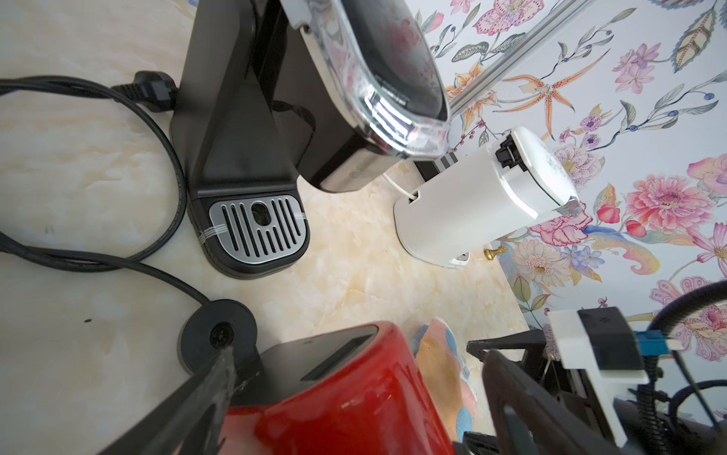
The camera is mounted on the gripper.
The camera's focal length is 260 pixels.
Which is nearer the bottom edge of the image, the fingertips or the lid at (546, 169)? the fingertips
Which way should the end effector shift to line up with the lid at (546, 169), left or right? right
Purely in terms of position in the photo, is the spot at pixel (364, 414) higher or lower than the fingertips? lower
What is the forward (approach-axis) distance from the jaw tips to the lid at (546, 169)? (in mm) around 255 millimeters
